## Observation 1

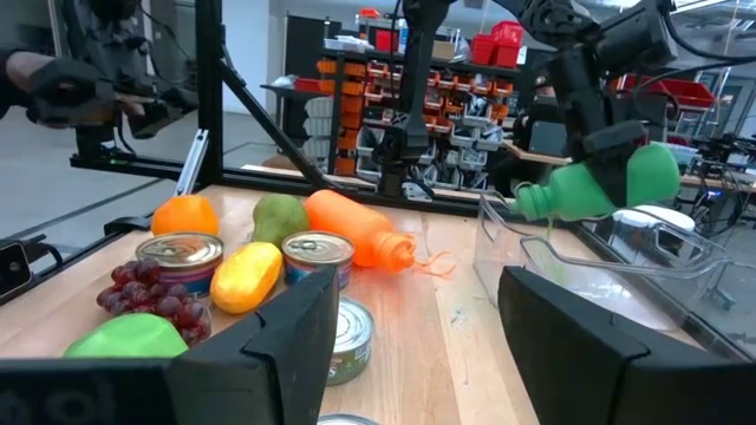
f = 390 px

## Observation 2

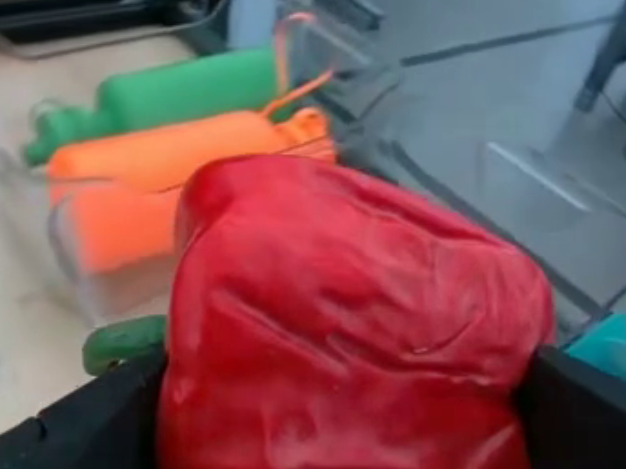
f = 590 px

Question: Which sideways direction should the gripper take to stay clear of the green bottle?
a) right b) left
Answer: a

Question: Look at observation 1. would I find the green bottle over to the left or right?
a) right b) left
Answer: a

